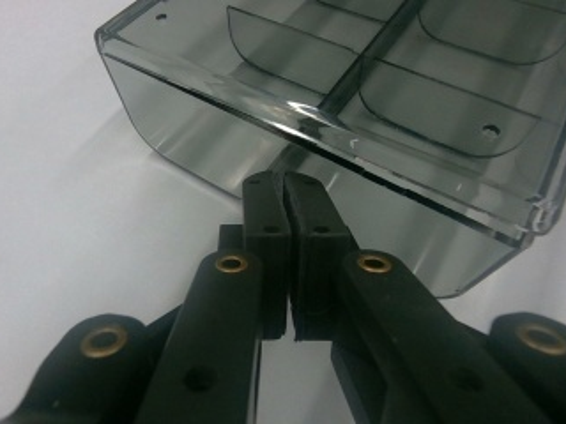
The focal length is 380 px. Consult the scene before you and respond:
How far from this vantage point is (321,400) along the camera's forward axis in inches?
4.07

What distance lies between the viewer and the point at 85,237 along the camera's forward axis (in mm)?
127

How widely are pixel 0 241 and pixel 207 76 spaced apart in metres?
0.095

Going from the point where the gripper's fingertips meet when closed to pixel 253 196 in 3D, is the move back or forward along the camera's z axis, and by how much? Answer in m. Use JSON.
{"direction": "back", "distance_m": 0.020}

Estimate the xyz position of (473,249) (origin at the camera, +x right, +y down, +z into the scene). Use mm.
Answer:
(41, 8, 87)

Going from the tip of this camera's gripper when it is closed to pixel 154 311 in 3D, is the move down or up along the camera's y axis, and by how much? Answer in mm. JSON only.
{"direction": "down", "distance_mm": 24}

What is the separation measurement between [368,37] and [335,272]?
0.470ft

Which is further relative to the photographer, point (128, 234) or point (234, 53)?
point (234, 53)

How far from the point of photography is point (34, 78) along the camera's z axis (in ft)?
0.556

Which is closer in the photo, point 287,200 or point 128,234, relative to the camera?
point 287,200

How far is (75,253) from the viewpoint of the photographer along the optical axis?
12.4 cm

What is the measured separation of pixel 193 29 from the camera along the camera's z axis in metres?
0.141

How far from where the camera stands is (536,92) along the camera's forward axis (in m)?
0.165

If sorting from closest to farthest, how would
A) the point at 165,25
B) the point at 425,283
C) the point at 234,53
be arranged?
the point at 425,283, the point at 165,25, the point at 234,53

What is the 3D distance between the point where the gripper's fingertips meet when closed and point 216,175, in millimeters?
35

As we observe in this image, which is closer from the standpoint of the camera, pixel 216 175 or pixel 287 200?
pixel 287 200

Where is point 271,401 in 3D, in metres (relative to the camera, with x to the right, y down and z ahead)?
(-0.003, 0.051, 0.103)

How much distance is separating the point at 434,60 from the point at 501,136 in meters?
0.049

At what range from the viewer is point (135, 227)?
13.0 centimetres

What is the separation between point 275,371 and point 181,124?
77 millimetres

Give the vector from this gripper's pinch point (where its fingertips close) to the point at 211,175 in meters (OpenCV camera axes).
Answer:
(-0.026, -0.019, 0.020)

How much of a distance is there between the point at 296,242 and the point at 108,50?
0.081 metres

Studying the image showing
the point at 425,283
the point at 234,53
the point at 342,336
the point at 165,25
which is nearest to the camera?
the point at 342,336

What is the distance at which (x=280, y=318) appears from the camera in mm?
81

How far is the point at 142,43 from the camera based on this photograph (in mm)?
120

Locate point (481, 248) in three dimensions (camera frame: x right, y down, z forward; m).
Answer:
(0.042, 0.008, 0.085)
